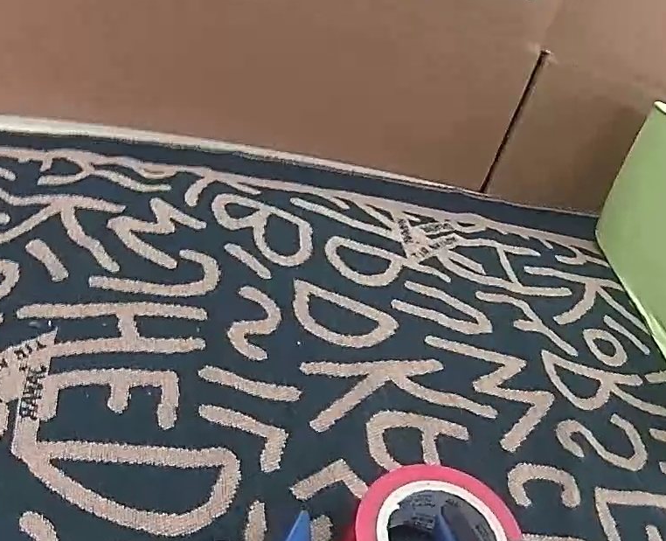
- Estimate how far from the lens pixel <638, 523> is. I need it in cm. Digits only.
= 19.1
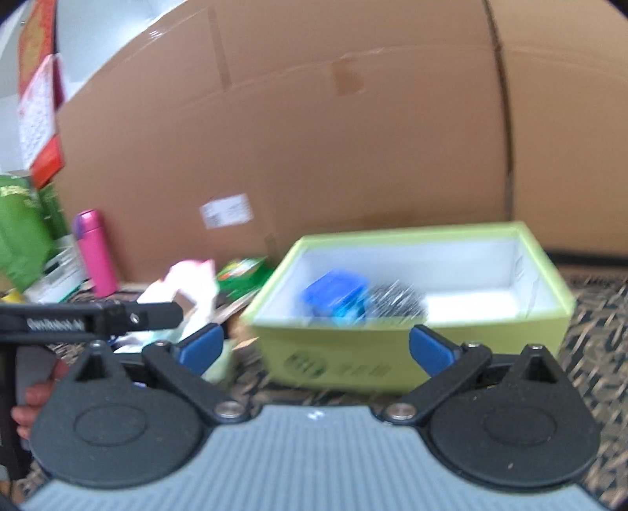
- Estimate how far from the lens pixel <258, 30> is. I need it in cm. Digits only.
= 26.2
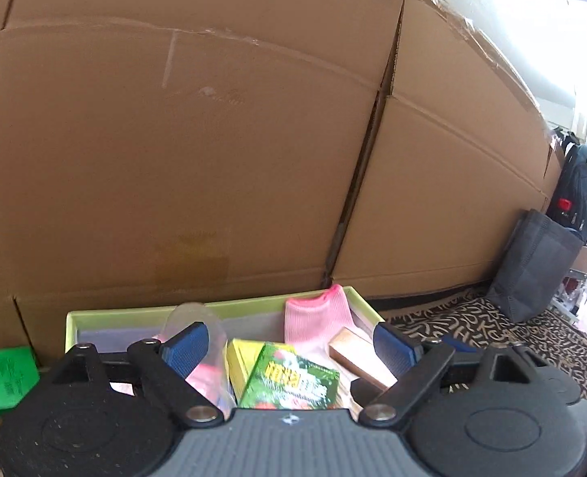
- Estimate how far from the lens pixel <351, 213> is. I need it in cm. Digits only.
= 32.5
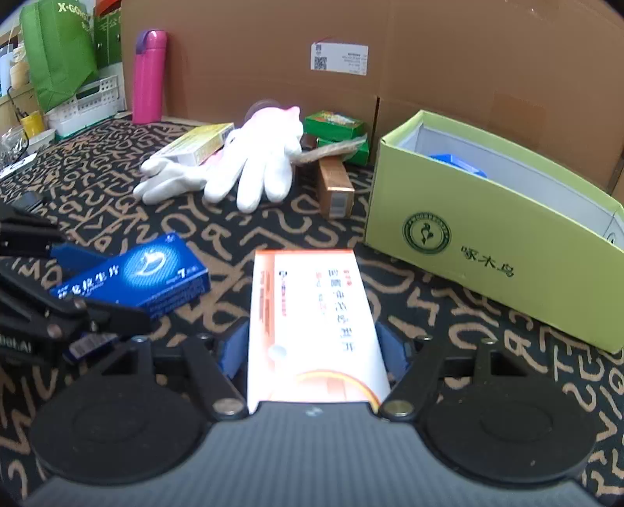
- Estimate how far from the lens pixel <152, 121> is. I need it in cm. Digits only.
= 47.5
